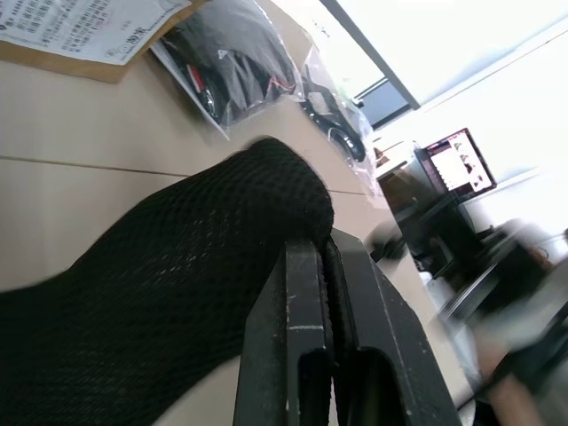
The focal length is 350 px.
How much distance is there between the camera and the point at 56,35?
17.2 centimetres

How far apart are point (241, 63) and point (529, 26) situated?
1181 mm

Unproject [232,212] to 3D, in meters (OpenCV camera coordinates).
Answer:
(-0.015, -0.001, 0.101)

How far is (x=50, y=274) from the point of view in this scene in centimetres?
15.3

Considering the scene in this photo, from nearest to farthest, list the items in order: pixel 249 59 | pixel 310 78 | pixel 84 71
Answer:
pixel 84 71 → pixel 249 59 → pixel 310 78

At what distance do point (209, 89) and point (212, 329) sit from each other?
0.193m

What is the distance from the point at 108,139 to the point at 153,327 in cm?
14.6

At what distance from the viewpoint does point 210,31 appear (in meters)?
0.253

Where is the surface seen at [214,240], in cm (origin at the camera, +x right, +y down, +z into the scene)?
(-2.1, 0.7, 10.2)

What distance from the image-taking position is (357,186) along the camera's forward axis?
0.508 meters

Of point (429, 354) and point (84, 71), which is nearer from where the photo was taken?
point (429, 354)

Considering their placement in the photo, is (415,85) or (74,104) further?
(415,85)

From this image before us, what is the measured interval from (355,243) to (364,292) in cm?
1.8

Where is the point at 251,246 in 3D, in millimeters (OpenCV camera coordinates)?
(-9, 9, 98)

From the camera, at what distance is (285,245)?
81 millimetres

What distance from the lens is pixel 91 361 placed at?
0.354 ft

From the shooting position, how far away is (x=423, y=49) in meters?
1.002

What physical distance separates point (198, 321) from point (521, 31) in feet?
4.430

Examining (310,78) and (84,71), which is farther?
(310,78)

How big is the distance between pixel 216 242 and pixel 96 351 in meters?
0.052

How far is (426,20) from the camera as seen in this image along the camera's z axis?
0.900 m

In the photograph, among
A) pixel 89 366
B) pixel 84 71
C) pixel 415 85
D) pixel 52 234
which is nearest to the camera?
pixel 89 366

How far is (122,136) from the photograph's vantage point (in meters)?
0.217
